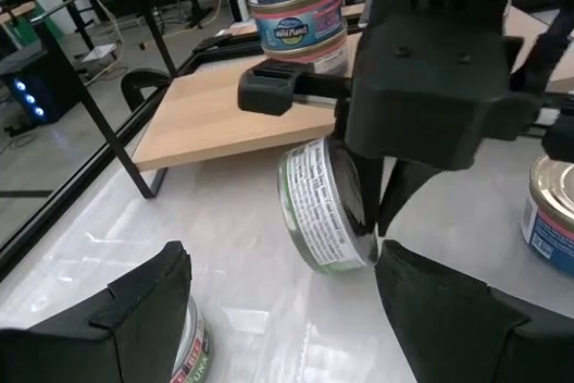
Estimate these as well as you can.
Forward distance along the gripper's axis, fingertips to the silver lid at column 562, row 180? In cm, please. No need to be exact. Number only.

9

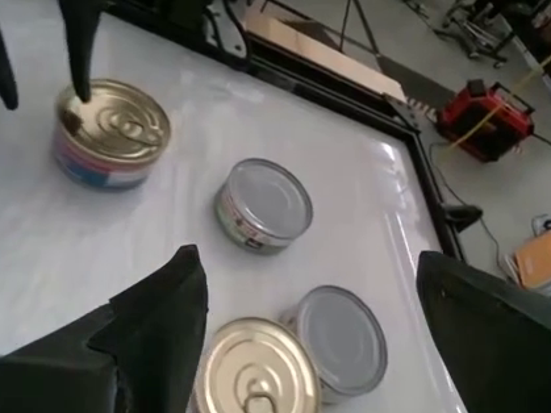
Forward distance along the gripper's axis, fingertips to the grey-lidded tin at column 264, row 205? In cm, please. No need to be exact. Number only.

24

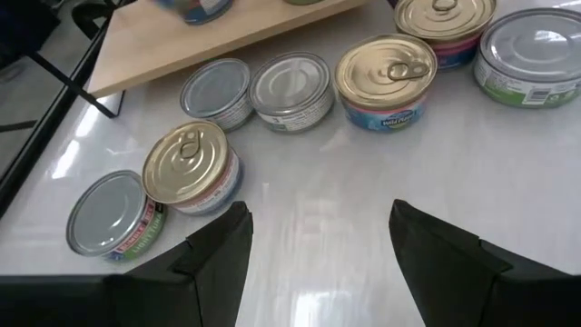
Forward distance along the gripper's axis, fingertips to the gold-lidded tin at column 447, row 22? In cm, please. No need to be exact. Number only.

20

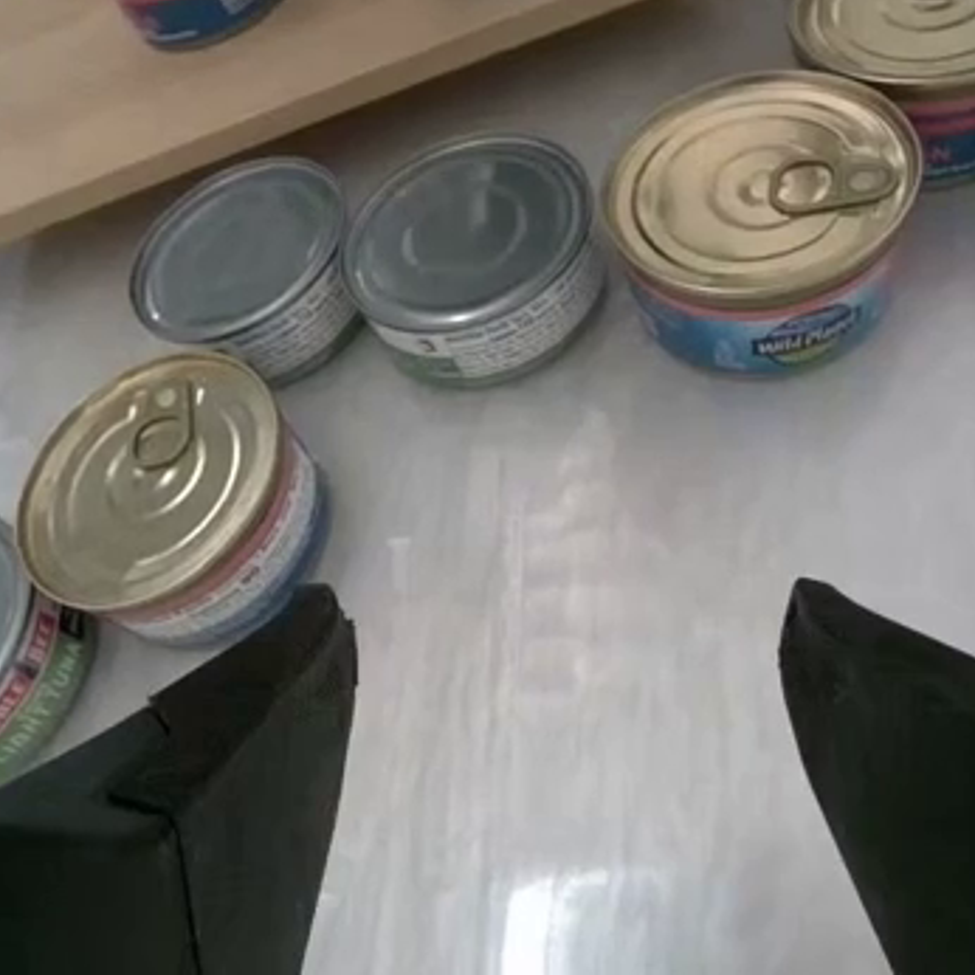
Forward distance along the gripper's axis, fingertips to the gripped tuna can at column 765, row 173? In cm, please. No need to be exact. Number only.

18

